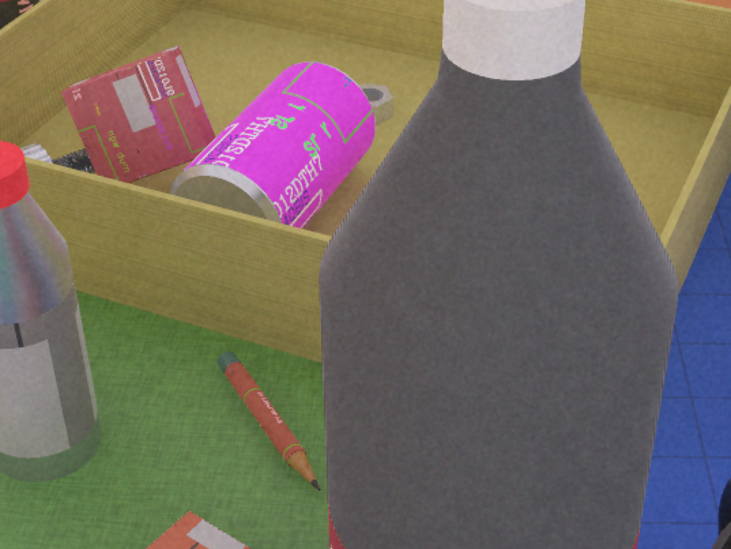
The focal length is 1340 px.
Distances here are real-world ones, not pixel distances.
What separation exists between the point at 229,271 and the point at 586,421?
357mm

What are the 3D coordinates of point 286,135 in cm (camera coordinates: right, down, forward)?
(-4.1, -7.2, 69.0)

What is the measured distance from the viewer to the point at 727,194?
0.762m

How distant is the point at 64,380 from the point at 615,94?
0.424 m

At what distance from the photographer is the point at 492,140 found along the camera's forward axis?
28.5cm

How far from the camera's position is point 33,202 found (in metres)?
0.532

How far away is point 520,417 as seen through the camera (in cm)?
29.8

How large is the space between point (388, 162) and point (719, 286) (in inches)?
16.82

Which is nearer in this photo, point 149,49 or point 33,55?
point 33,55

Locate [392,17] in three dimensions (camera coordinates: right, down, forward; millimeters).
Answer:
(18, -169, 874)

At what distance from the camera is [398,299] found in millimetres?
299

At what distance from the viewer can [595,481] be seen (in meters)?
0.319

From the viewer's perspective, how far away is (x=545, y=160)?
28.6 cm

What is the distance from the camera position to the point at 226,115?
0.828m

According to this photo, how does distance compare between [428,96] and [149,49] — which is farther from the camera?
[149,49]

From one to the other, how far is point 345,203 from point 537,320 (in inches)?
18.29

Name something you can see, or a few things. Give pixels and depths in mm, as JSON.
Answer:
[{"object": "pen", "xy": [266, 416], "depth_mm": 607}, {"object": "can", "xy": [285, 147], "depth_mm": 684}, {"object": "bottle", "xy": [18, 319], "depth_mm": 534}, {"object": "box", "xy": [140, 117], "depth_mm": 714}]
